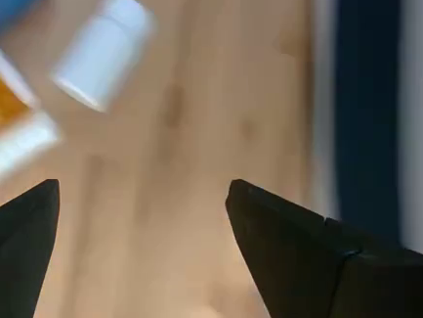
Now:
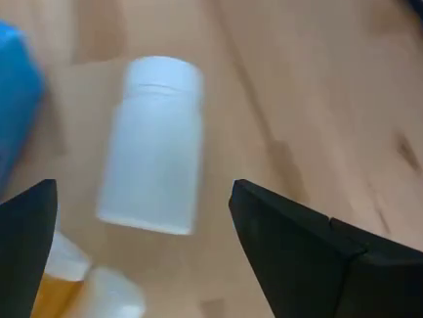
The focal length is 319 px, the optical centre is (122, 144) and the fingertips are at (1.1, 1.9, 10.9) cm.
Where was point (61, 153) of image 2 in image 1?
[43, 32]
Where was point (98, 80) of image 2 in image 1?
out of view
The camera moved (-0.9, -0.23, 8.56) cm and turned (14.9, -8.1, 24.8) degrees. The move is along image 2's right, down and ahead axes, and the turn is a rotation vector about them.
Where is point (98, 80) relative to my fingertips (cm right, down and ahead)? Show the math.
In image 1: out of view, so can't triangulate
Estimated depth ≈ 17.2 cm
Right of the camera = (x − centre x) × depth ÷ focal length = (98 − 122) × 17.2 ÷ 319 = -1.3 cm
Down from the camera = (y − centre y) × depth ÷ focal length = (80 − 144) × 17.2 ÷ 319 = -3.5 cm
Offset = (right, down, depth) − fingertips = (-1.3, -3.5, 17.2) − (1.1, 1.9, 10.9) = (-2.4, -5.4, 6.3) cm
Between the fingers? no
